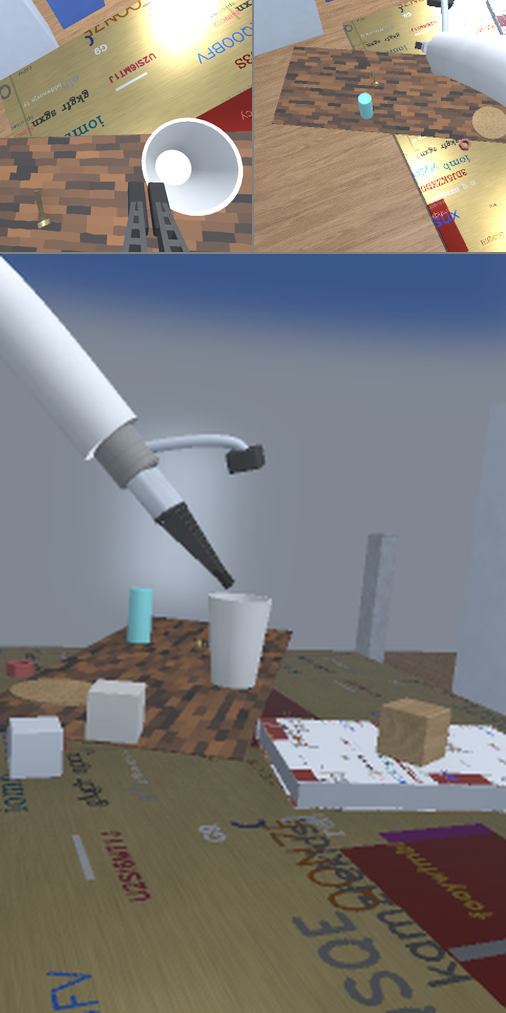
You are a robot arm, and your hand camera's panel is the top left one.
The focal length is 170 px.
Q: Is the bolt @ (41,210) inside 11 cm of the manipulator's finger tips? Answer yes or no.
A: No
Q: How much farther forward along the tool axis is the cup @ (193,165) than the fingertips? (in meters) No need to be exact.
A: Around 0.08 m
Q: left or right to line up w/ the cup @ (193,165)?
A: Right
